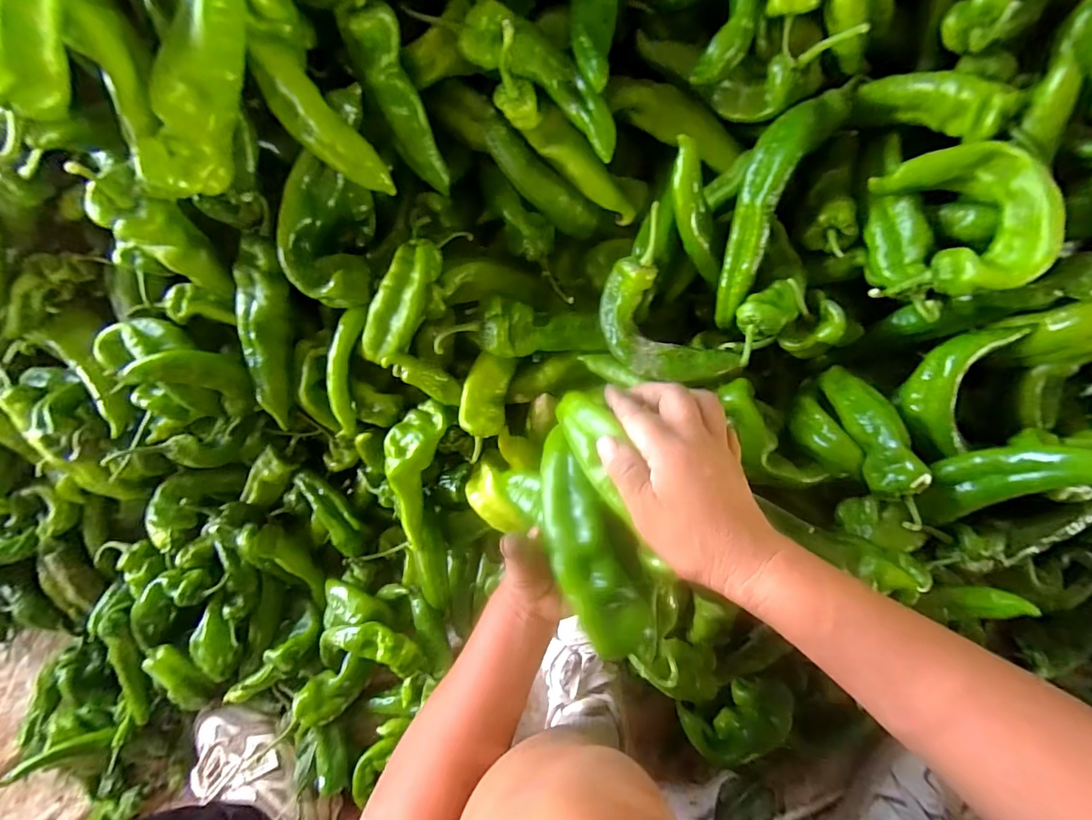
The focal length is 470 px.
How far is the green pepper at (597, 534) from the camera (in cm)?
32.8
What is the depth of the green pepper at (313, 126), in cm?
35.2
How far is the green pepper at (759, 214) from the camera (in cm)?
38.5
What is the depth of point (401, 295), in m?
0.406
